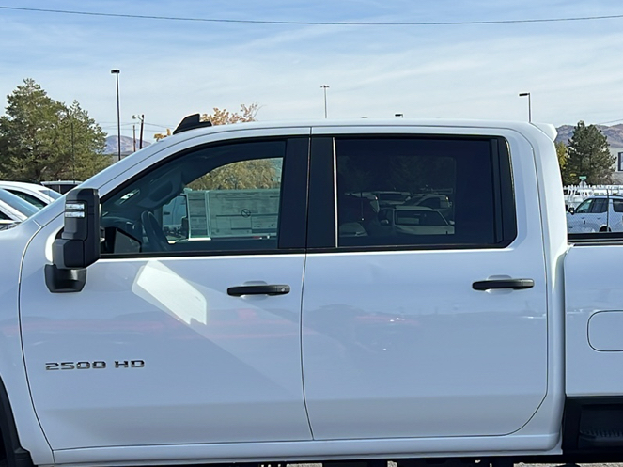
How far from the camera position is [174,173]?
490 centimetres

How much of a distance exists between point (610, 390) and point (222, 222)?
5.88 ft

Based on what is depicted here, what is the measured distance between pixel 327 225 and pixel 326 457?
990 millimetres

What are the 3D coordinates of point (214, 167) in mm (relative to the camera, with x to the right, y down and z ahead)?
(-413, -280, 4925)

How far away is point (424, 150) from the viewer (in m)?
4.96

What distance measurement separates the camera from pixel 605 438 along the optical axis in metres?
4.75

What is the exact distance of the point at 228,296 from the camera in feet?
15.4

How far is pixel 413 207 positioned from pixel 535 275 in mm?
599

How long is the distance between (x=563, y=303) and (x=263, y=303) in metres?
1.25

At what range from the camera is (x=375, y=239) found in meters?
4.82

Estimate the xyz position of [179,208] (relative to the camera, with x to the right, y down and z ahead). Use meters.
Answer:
(-0.56, -0.11, 4.88)

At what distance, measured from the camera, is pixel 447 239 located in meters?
4.81

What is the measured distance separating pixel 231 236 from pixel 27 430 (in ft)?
3.84

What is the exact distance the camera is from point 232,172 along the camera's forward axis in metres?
4.94

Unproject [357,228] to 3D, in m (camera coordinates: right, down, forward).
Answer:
(0.20, -0.02, 4.83)

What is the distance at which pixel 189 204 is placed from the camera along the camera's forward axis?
487 cm

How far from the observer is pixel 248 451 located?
4.77m

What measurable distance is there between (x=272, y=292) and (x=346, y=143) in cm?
77
